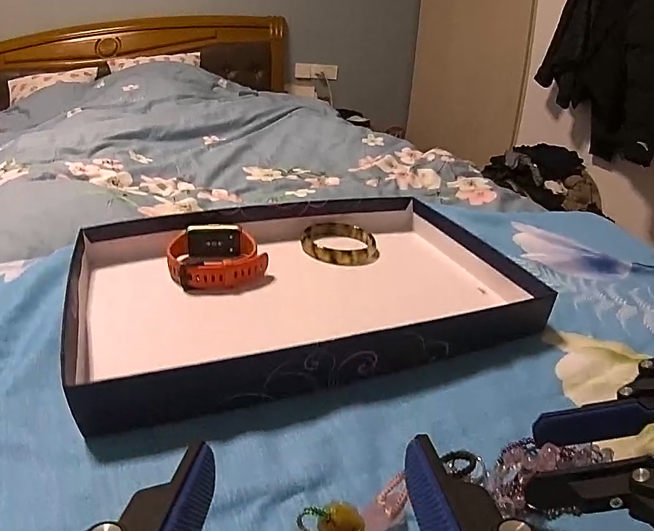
Query: Camera distance of the small charm at (341, 521)?
Result: The small charm at (341, 521) sits about 14.0 cm away.
Query: What's the range from the camera to the quilt at (131, 157)?
Result: It's roughly 87.8 cm from the lens.
Query: how far away is the quilt at (131, 157) from the small charm at (341, 521)
Result: Approximately 91.2 cm.
Query: Depth reading at the point at (518, 253)?
Result: 41.2 cm, roughly.
Query: Is the point at (301, 528) further away from the camera than the point at (381, 77)?
Result: No.
